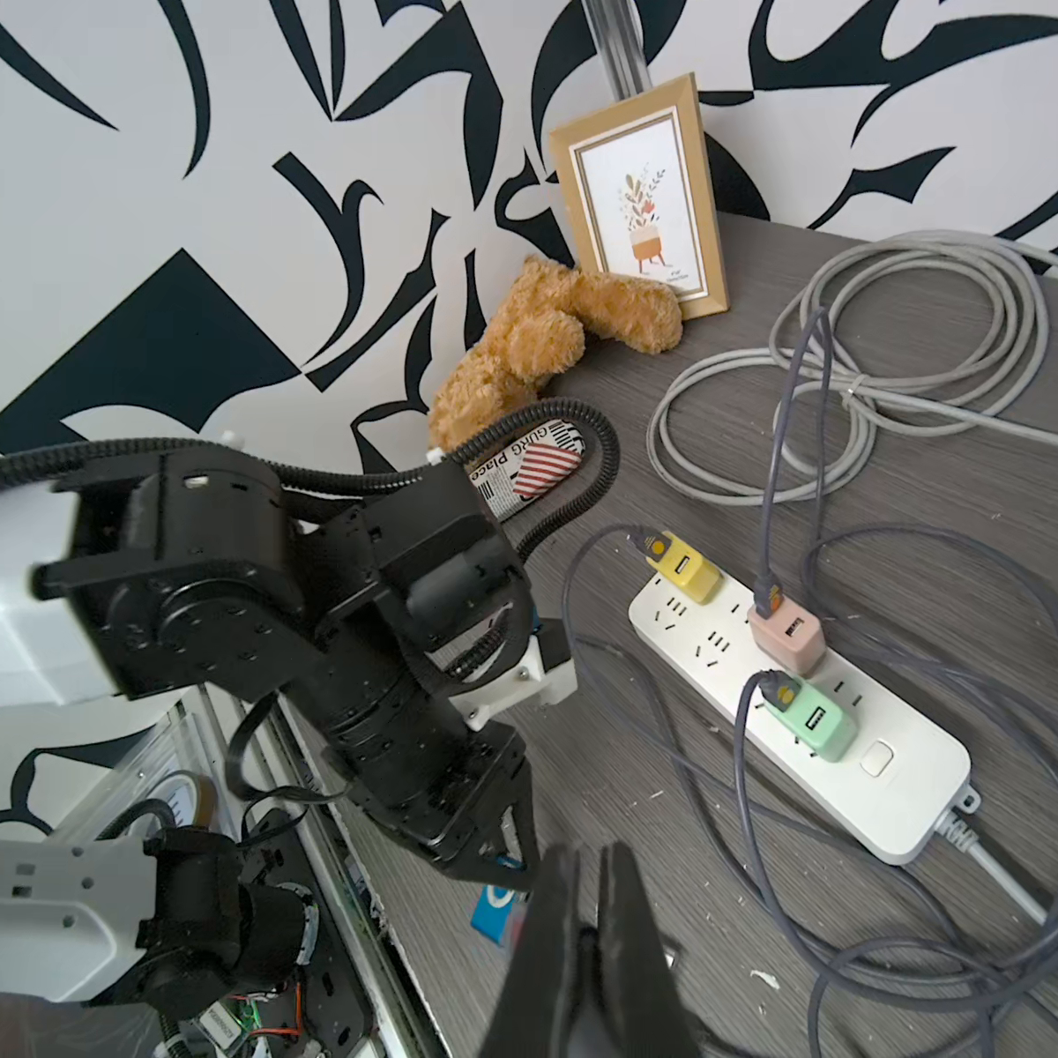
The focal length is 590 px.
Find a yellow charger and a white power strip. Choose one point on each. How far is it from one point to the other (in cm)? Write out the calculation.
Yellow charger: pixel (674, 560), depth ≈ 40.4 cm
White power strip: pixel (886, 806), depth ≈ 33.0 cm
Difference across the image ≈ 16.6 cm
Depth difference = 40.4 - 33.0 = 7.4 cm
Straight-line distance = √(difference across the image² + depth difference²) = √(16.6² + 7.4²) = 18.2 cm
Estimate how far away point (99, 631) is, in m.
0.189
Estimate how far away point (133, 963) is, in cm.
35.1
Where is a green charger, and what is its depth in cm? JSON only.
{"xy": [804, 707], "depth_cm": 32.6}
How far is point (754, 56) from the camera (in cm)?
56.1
